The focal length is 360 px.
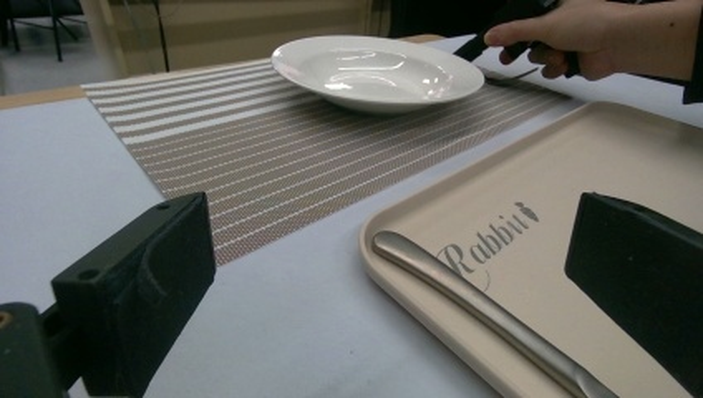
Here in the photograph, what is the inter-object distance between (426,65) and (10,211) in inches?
15.11

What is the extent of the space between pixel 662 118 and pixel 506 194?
24.3cm

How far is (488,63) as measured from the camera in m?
0.529

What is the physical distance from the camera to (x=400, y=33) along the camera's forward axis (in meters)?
1.615

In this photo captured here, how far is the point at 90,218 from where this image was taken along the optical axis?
0.660 feet

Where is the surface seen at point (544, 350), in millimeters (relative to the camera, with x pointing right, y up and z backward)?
(80, -62, -147)

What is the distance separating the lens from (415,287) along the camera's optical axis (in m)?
0.175

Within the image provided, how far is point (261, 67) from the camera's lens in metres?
0.439

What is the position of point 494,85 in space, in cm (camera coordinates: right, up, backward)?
(18.0, 14.3, -45.0)

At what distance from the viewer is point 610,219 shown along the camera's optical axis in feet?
0.271

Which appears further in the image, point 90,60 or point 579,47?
point 90,60

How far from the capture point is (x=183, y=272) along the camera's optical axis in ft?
0.253

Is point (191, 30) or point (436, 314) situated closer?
point (436, 314)

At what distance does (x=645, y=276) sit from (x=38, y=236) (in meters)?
0.253

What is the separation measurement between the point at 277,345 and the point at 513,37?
39.7 centimetres

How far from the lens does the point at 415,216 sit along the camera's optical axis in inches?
8.68

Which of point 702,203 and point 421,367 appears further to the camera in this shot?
point 702,203

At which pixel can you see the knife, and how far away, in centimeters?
[489, 315], 16.1 centimeters
